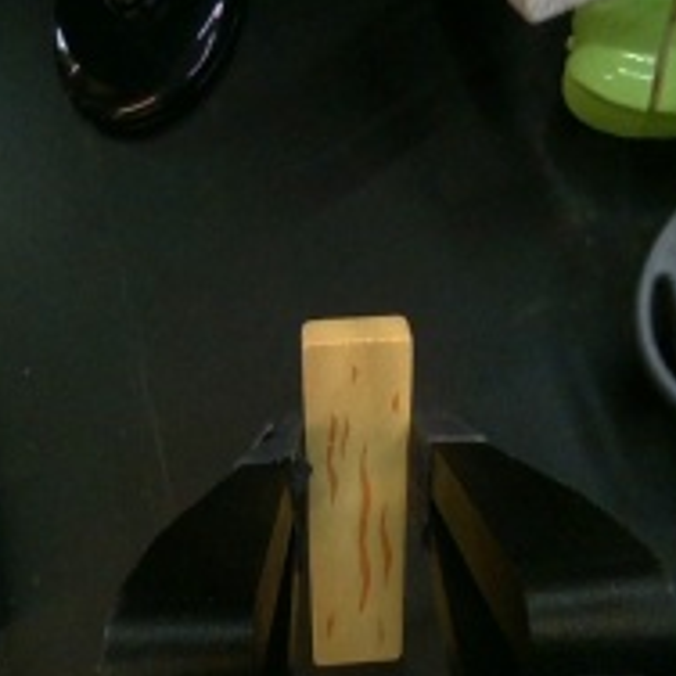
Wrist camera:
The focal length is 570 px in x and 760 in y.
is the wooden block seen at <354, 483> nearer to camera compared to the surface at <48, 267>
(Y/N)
Y

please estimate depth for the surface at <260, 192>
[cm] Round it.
27 centimetres

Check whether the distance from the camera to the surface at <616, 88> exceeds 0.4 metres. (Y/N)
N

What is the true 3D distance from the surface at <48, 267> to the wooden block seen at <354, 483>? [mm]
232 millimetres

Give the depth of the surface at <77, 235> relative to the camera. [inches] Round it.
12 inches

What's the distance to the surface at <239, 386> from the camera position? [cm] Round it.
25 centimetres

